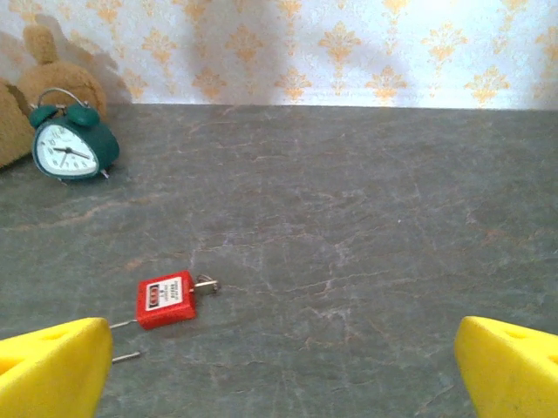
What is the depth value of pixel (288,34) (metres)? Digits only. 0.496
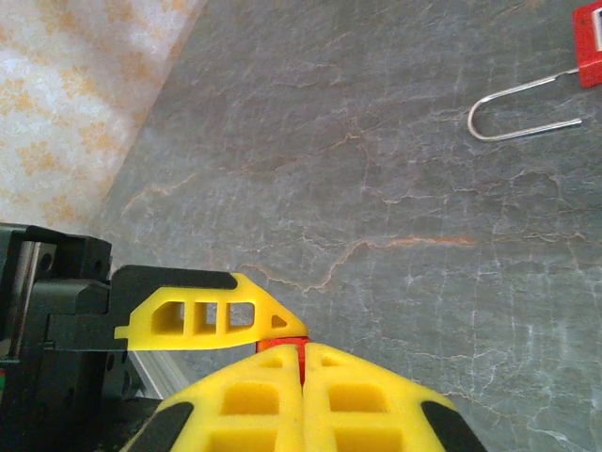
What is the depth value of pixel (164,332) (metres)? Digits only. 0.116
